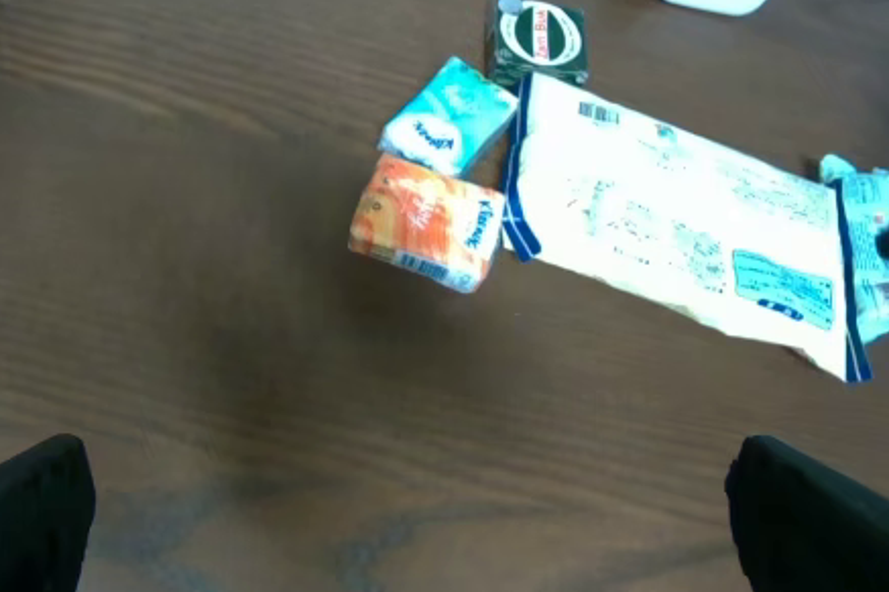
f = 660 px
- Is the gripper's aim off the teal packet at (444,129) by no more than 2 cm? Answer in JSON.
- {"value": false}
- from the fingertips, is the orange box at (426,222) under 10 cm away
Answer in JSON.
- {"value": false}
- Would moving the gripper 20 cm in its pointing direction leave it still before the teal packet at (444,129)? Answer in JSON.
- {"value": true}
